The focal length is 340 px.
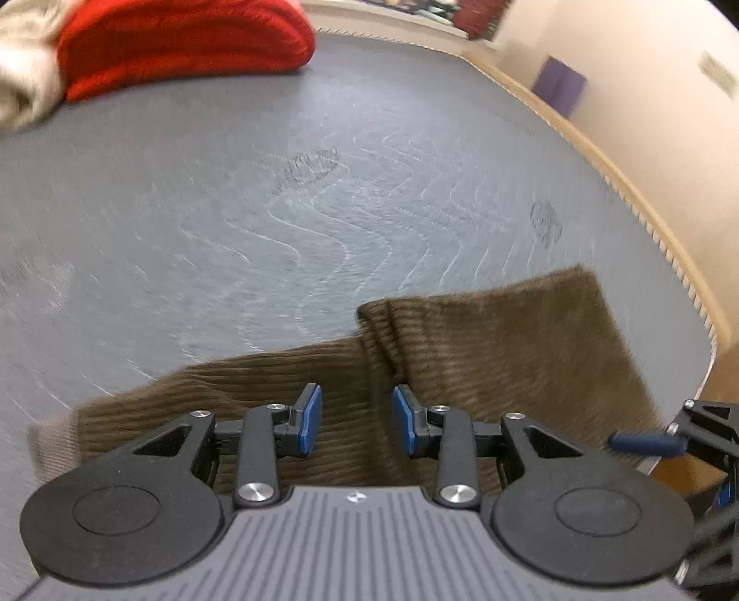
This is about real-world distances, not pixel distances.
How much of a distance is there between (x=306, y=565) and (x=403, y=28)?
5.255 feet

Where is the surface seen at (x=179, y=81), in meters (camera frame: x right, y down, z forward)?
(-0.422, -0.548, 0.587)

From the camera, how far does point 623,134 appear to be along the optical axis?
1003 millimetres

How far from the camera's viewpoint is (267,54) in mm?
582

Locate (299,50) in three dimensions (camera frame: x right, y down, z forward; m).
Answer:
(-0.134, -0.587, 0.589)

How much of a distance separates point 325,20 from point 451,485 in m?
1.462

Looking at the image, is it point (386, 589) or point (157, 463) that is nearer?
point (386, 589)

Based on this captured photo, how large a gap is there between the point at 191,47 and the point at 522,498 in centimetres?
84.4

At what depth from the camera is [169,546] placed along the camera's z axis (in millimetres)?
44

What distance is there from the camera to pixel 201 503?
58 mm

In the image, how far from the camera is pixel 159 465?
0.068m

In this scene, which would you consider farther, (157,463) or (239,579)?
(157,463)

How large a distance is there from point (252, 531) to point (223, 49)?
82.5cm

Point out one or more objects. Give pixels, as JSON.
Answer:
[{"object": "brown corduroy pants", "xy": [485, 351]}, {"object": "red folded garment", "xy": [184, 41]}, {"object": "grey mat", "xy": [276, 208]}]

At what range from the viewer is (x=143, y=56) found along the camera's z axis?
1.529 ft

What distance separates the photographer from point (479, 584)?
0.133 ft

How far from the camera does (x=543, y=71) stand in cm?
117.6
